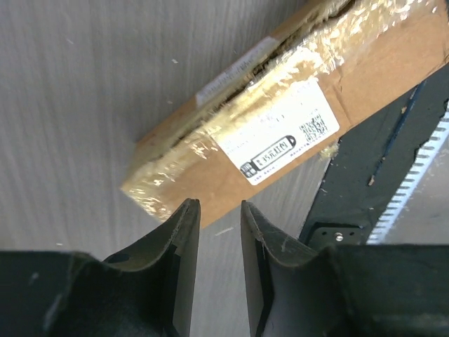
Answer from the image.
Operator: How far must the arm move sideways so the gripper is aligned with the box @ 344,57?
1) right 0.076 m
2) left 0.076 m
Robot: 1
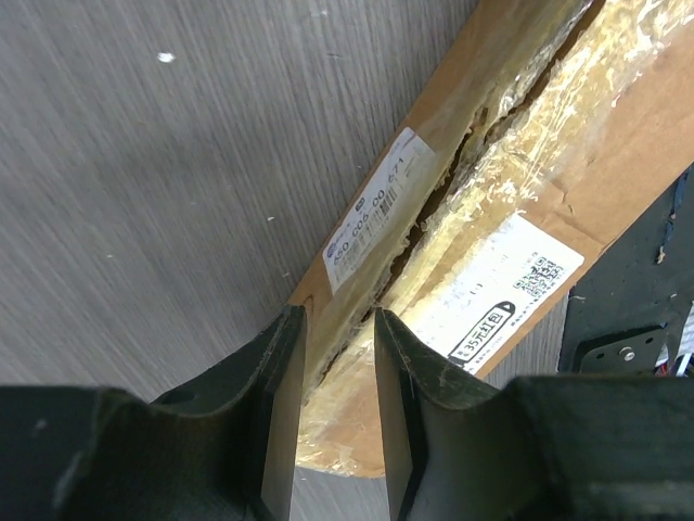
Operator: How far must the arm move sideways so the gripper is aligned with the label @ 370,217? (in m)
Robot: Right 0.013 m
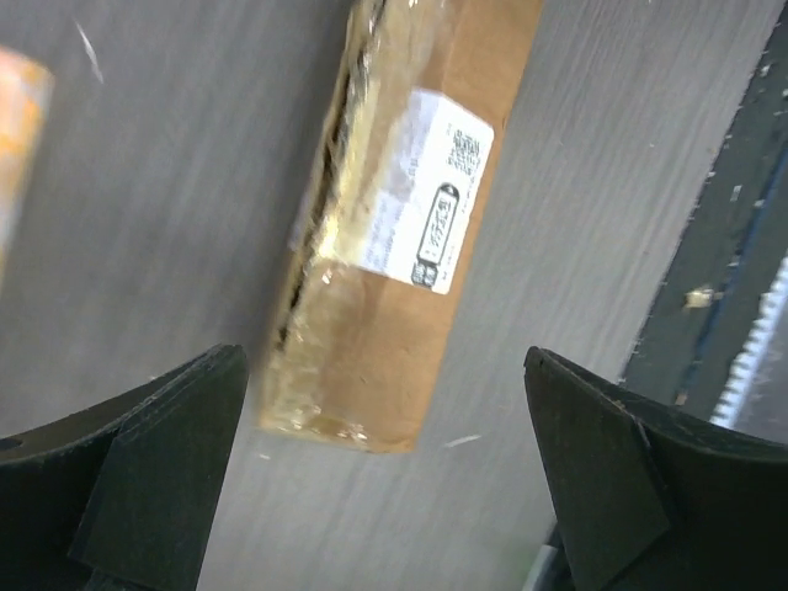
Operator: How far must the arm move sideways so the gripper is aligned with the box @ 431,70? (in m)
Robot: Right 0.019 m
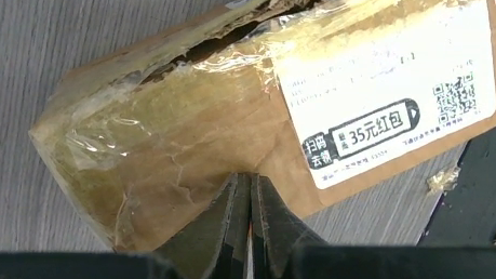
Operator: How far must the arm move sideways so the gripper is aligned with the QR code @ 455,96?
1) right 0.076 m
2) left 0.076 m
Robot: 1
